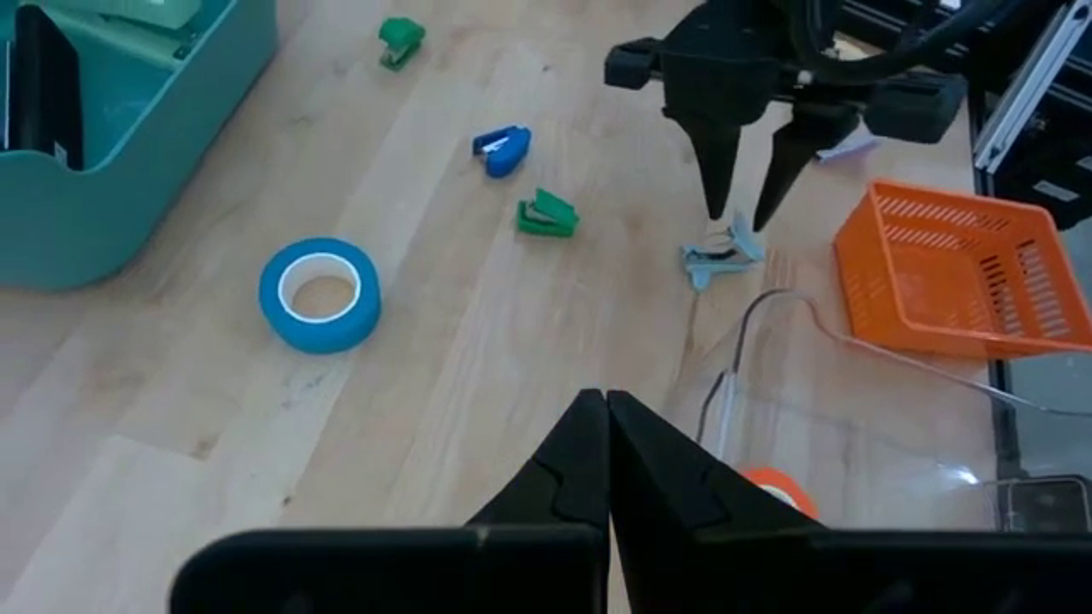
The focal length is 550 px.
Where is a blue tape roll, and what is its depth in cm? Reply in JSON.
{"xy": [319, 256], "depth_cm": 30.7}
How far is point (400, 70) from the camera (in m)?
0.400
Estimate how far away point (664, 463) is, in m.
0.074
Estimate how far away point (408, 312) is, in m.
0.330
